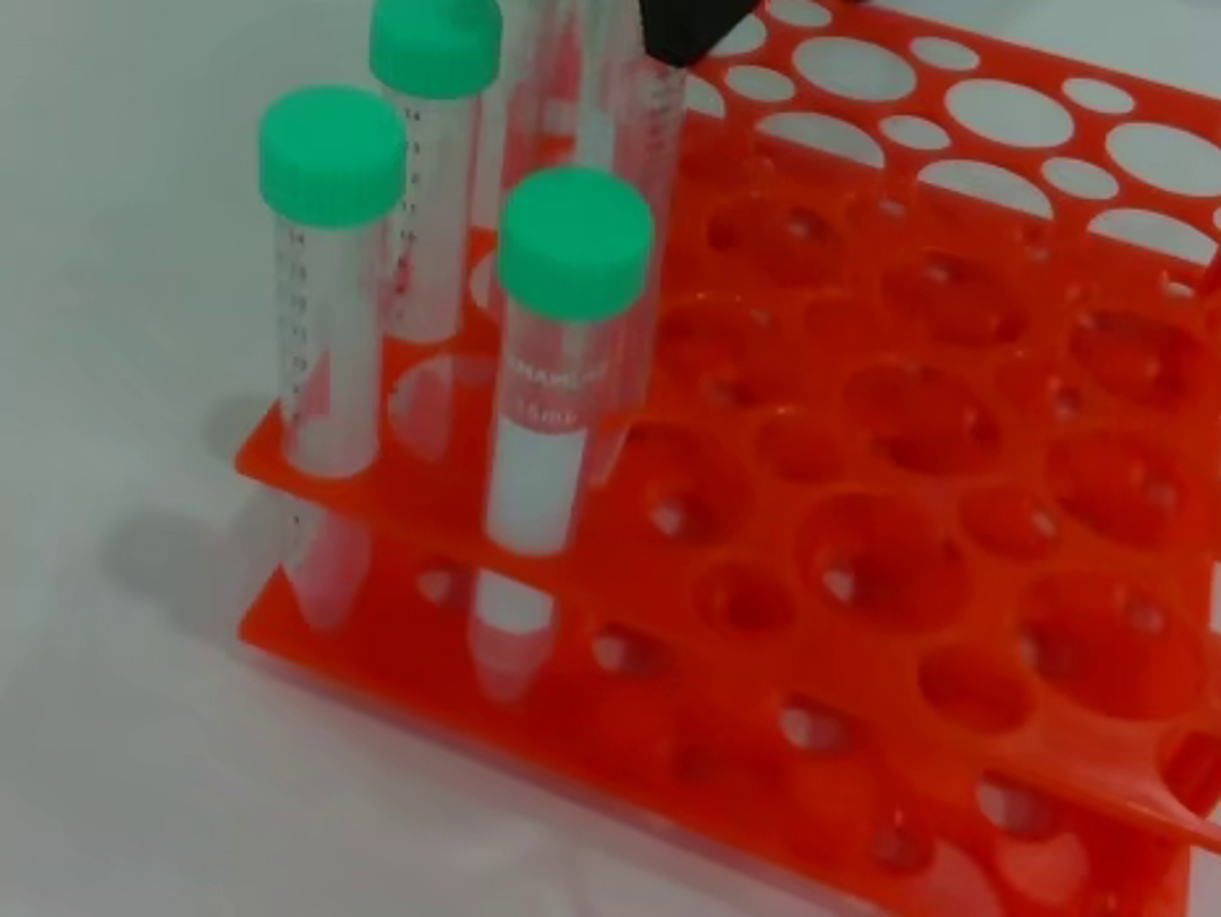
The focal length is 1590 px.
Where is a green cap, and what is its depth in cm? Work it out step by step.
Position in the image: (575, 250)
Edge pixels: (499, 244), (651, 244)
Apparent span = 651 - 499 = 152 px
Physical span ~ 2.0 cm
Distance = focal length * physical span / apparent span = 1590 * 2.0 / 152 = 20.9 cm
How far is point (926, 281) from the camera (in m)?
0.325
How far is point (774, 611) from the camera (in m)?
0.253
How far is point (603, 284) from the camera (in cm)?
21.1
